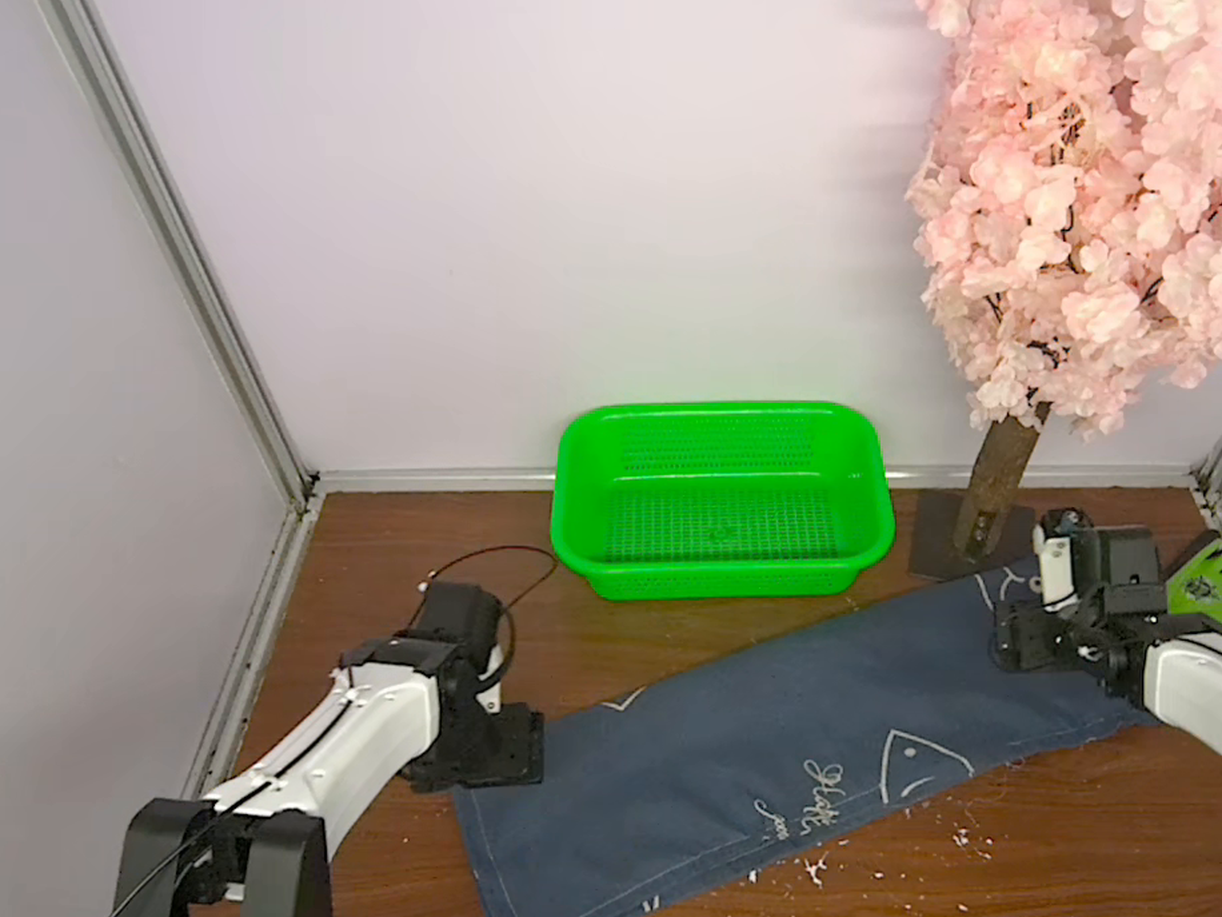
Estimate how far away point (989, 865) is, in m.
0.91
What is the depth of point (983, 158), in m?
0.74
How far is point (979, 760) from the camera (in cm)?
95.8
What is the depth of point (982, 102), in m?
0.76
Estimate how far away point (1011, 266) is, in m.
0.76
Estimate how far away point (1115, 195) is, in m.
0.75
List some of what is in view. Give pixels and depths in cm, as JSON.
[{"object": "pink artificial blossom tree", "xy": [1139, 111], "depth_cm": 68.4}, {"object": "green plastic basket", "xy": [667, 499], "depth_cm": 121.1}]
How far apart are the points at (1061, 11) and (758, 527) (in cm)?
62.9
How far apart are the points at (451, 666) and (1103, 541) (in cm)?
49.7
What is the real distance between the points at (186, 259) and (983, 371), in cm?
80.7
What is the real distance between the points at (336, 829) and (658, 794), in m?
0.45
